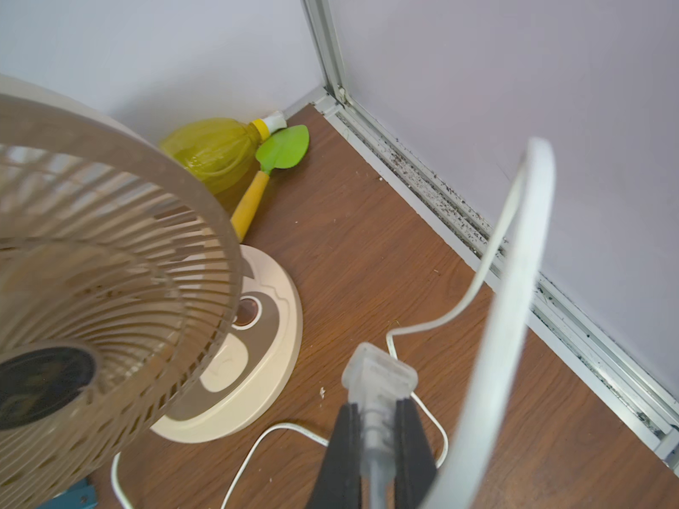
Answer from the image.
> How far does the camera sit from pixel (412, 356) in inches? Tell me briefly.
Pixel (412, 356) is at a depth of 12.5 inches.
> How far does the camera sit from the white plug at (379, 374) in inches? Tell me briefly.
The white plug at (379, 374) is at a depth of 4.0 inches.
> How far does the camera sit from pixel (75, 131) in inches? Tell me briefly.
Pixel (75, 131) is at a depth of 5.1 inches.
> How far does the camera sit from pixel (209, 278) in inches? Tell me briefly.
Pixel (209, 278) is at a depth of 8.2 inches.
> How far does the camera sit from pixel (363, 313) in inches? Tell me briefly.
Pixel (363, 313) is at a depth of 13.8 inches.
